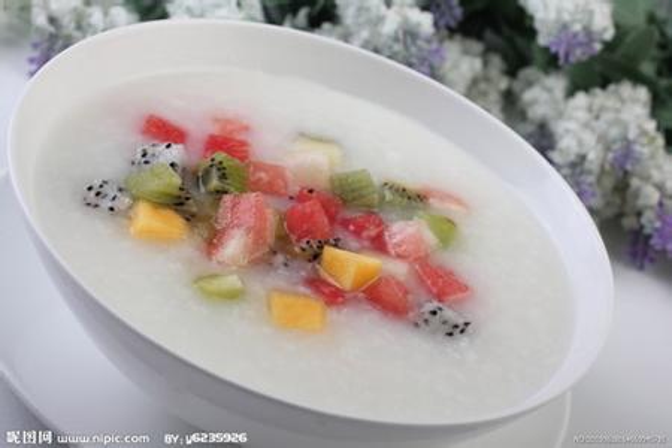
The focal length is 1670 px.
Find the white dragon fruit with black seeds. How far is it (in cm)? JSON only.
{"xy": [441, 320], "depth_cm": 47.4}
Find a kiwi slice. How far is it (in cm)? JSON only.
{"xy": [156, 184], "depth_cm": 48.6}
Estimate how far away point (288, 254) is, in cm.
48.3
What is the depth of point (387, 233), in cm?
50.2
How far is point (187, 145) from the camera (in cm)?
52.6
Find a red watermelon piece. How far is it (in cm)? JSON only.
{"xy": [242, 229], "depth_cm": 47.8}
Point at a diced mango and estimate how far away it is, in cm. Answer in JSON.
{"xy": [348, 268], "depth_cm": 47.7}
